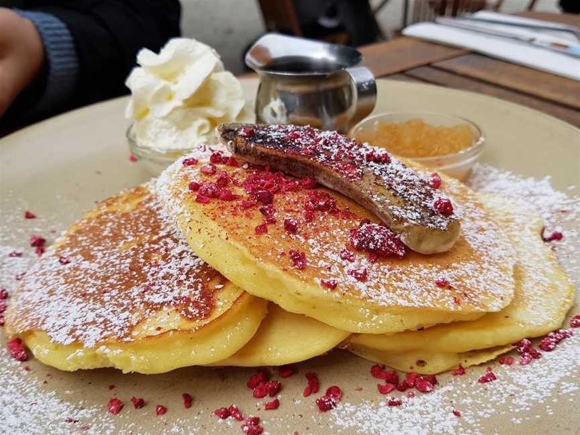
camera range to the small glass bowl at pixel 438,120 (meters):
0.396
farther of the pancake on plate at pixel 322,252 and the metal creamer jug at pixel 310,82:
metal creamer jug
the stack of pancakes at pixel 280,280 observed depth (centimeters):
27.1
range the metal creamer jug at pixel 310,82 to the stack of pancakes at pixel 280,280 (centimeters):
13.9
